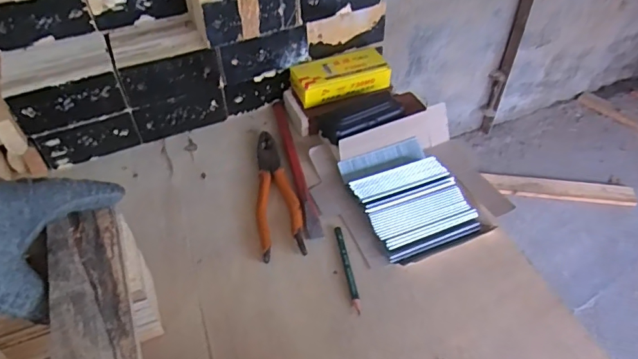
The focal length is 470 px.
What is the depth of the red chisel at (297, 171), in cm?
59.9
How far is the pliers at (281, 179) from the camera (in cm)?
56.7
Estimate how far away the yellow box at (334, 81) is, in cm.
65.0
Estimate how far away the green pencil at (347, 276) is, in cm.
49.8
